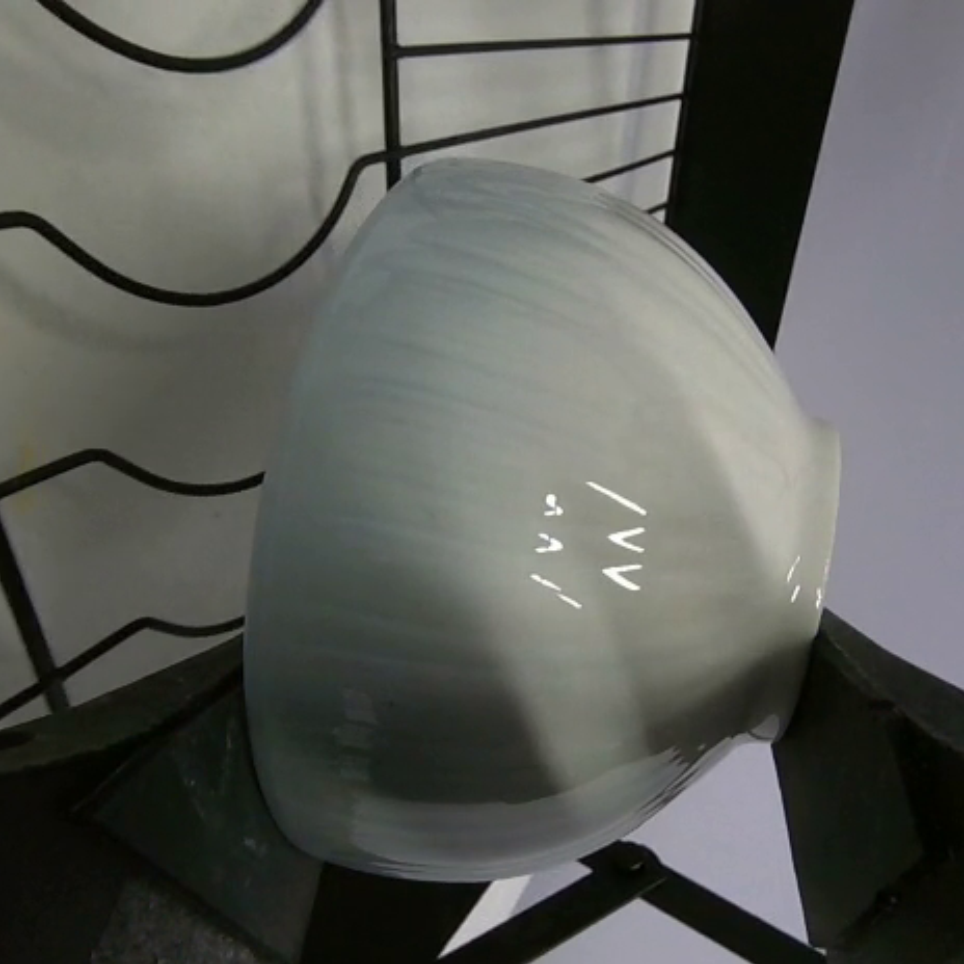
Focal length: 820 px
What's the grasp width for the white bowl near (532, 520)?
Around 7.3 cm, I'd say.
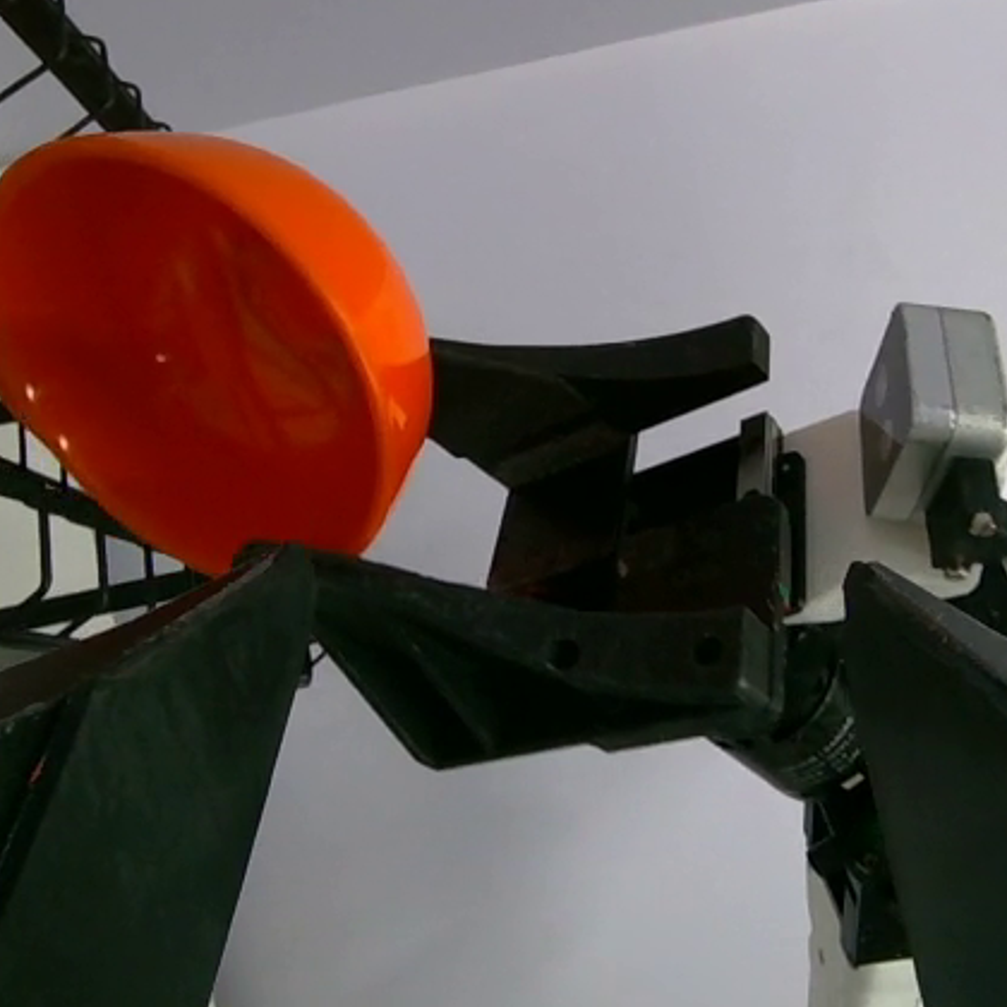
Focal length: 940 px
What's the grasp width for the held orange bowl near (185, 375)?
Around 10.6 cm, I'd say.
